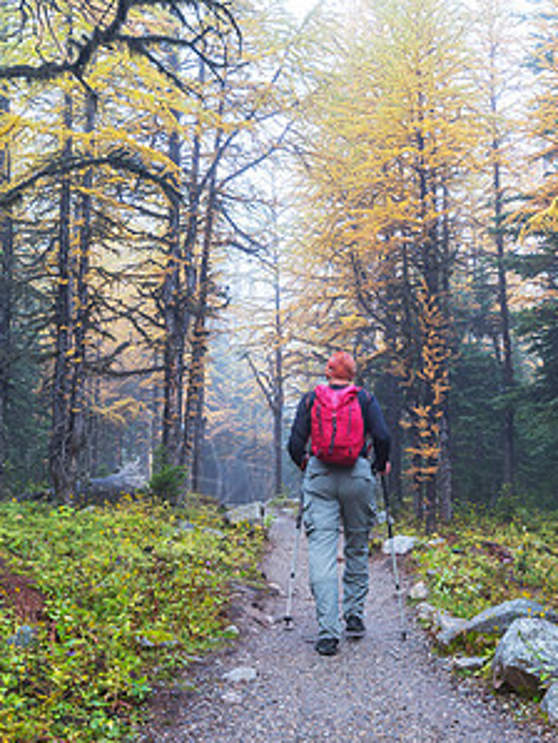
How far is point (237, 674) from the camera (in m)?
4.66
